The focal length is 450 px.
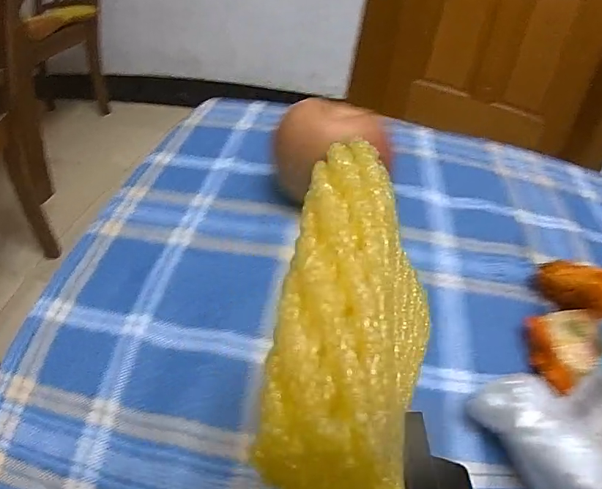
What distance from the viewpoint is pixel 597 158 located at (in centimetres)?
137.5

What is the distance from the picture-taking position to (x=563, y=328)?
0.19 metres

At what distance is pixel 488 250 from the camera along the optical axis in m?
0.27

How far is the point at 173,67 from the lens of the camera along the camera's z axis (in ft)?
5.31

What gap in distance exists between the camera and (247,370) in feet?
0.62

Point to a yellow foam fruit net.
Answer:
(342, 330)

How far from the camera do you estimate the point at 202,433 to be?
0.542 ft

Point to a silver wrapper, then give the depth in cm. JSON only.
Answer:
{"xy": [551, 447], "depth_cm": 13.6}

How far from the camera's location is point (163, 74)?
1640 millimetres

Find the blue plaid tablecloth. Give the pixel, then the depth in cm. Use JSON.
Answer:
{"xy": [133, 323], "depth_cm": 20.6}

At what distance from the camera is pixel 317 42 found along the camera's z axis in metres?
1.45

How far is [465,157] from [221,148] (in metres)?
0.20

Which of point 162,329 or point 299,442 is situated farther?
point 162,329

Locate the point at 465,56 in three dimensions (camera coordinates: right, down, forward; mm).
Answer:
(591, -741, 1544)

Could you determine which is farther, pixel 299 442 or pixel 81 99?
pixel 81 99

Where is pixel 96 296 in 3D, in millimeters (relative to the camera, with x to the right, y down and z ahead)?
(-108, 23, 218)

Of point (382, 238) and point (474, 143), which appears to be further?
point (474, 143)

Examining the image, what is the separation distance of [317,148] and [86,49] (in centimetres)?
163.8

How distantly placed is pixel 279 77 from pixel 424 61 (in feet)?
1.82

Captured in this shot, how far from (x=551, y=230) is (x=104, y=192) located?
1.29 m
